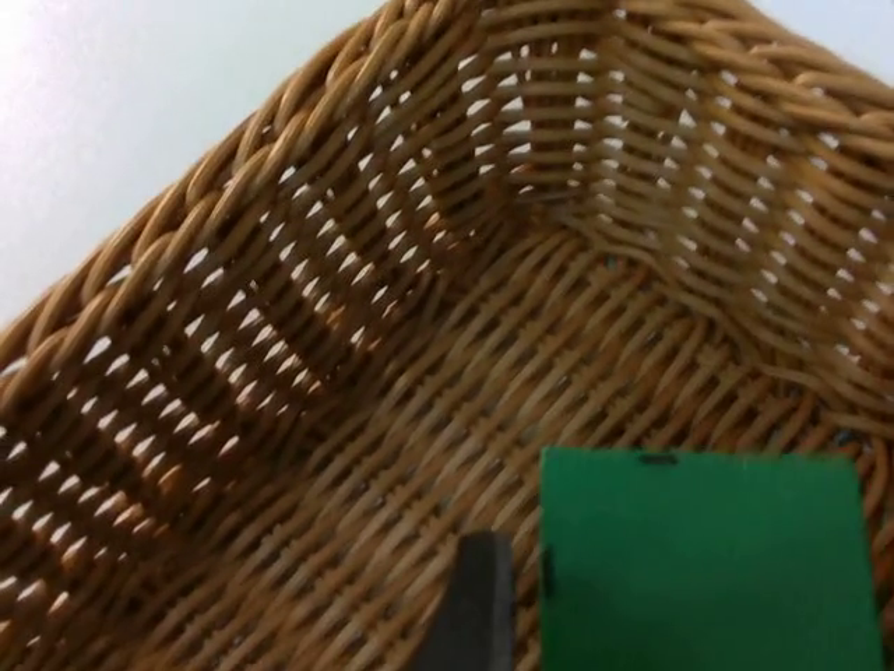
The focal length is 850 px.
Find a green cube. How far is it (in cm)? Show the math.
Position in the image: (697, 558)
Endpoints: (544, 559), (870, 559)
Apparent size = 870 - 544 = 326 px
Real size ≈ 4.8 cm
Distance = focal length × real size / apparent size = 850 × 4.8 / 326 = 12.5 cm
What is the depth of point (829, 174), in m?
0.164
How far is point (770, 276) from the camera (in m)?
0.189
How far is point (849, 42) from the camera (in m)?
0.238
